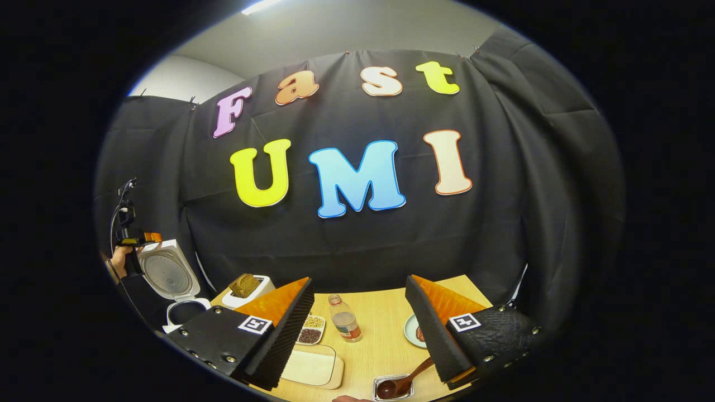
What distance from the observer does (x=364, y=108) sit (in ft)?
2.33

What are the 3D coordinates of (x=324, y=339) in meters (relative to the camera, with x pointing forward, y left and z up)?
(0.399, 0.108, -0.475)

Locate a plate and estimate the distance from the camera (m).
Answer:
(409,332), 0.378 m

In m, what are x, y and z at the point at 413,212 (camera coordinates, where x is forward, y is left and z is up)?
(0.721, -0.221, -0.039)

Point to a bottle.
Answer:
[346,319]

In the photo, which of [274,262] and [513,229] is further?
[274,262]

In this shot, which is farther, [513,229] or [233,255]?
[233,255]

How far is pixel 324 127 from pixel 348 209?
417 millimetres

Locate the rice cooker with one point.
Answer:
(180, 310)

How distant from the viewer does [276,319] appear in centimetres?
7.2

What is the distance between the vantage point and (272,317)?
0.07 metres

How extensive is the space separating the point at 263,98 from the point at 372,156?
2.295 feet

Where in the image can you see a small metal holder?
(381, 395)

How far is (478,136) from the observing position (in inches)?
26.31

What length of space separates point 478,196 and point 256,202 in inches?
39.55

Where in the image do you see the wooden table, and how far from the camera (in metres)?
[379, 304], 0.559 metres

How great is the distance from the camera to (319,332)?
420 millimetres

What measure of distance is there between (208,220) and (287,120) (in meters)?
0.71

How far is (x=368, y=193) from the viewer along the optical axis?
28.84 inches

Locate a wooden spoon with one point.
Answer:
(404, 381)

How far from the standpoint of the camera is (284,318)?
0.07 metres

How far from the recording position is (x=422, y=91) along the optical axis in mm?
695
